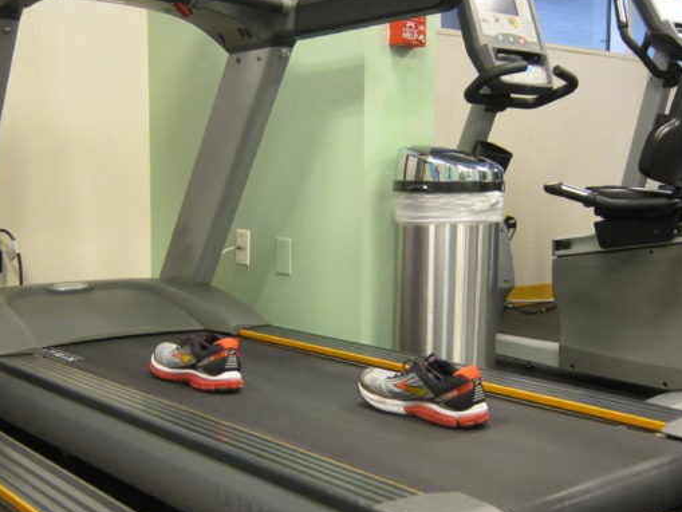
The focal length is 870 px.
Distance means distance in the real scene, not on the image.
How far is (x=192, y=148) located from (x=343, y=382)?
1.57 m

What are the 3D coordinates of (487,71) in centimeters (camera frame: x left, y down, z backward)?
(-50, -63, -304)

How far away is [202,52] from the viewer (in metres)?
3.31

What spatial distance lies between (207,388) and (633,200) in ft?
5.14

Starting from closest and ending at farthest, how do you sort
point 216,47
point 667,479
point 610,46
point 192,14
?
point 667,479, point 192,14, point 216,47, point 610,46

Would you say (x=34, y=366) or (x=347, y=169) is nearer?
(x=34, y=366)

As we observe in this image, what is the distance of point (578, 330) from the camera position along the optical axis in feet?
10.2

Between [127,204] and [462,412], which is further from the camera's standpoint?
[127,204]

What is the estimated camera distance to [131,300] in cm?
275

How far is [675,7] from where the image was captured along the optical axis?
3575mm

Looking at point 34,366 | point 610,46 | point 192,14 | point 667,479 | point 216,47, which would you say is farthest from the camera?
point 610,46

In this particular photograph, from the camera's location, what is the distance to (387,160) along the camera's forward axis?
2863mm

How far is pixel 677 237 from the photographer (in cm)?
284

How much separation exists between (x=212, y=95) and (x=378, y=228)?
2.95ft

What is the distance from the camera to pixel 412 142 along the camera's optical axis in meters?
2.93

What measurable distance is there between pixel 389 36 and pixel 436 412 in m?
1.47

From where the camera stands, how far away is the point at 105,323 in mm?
2595

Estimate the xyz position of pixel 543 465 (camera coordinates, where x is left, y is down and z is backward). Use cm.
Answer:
(-35, 36, -149)

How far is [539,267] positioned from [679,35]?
1.85 m

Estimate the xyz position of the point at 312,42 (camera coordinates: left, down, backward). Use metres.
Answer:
(0.10, -0.73, -3.00)

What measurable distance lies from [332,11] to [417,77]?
0.49 meters

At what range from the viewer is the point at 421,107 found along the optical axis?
293 centimetres

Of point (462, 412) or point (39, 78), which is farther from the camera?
point (39, 78)
